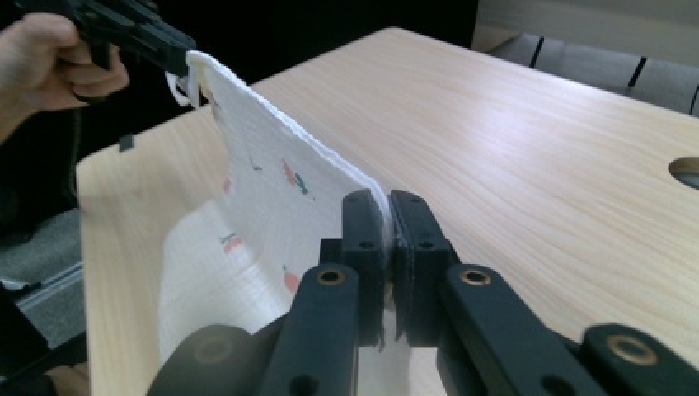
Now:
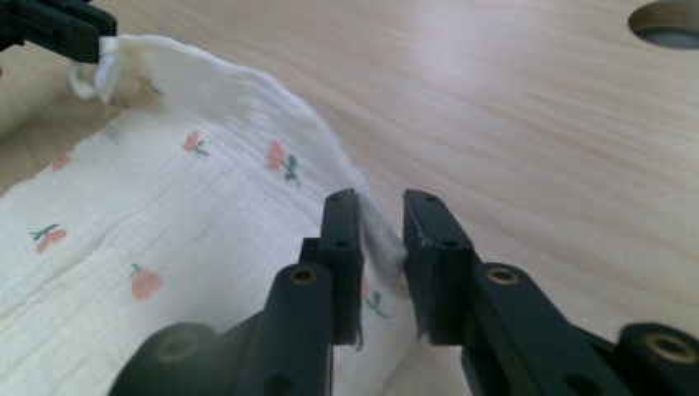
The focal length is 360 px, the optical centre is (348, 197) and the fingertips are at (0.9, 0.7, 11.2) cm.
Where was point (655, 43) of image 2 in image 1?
[685, 183]
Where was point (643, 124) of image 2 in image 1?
[674, 232]
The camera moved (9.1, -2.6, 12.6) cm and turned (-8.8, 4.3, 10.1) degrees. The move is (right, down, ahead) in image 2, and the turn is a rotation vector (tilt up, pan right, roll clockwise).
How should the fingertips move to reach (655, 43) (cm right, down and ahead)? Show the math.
Same point in image 1: (685, 183)
Lens distortion: small
Without the rotation = (685, 183) rotated by (8.8, -4.3, -10.1) degrees = (635, 75)
Disparity in y = 75 - 43 = 32 px
Pixels from centre = 75 - 197 = -122 px
Depth = (focal length × move down - pixels from centre × move ahead) / disparity = (360 × (-2.6) - (-122) × 12.6) / 32 = (-936 - (-1537.2)) / 32 = 601.2 / 32 = 18.8 cm
Right of the camera ≈ 16.2 cm
Down from the camera ≈ -8.2 cm
Offset = (right, down, depth) - fingertips = (16.2, -8.2, 18.8) - (0.9, 0.7, 11.2) = (15.3, -8.9, 7.6) cm
Is that point where the fingertips would close? no
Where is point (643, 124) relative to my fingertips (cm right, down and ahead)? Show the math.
Same point in image 1: (674, 232)
Lens distortion: small, but the parallax is too slight for a reliable depth
Estimated depth ≈ 16.6 cm
Right of the camera ≈ 13.8 cm
Down from the camera ≈ -3.4 cm
Offset = (right, down, depth) - fingertips = (13.8, -3.4, 16.6) - (0.9, 0.7, 11.2) = (12.9, -4.1, 5.4) cm
Is that point where the fingertips would close? no
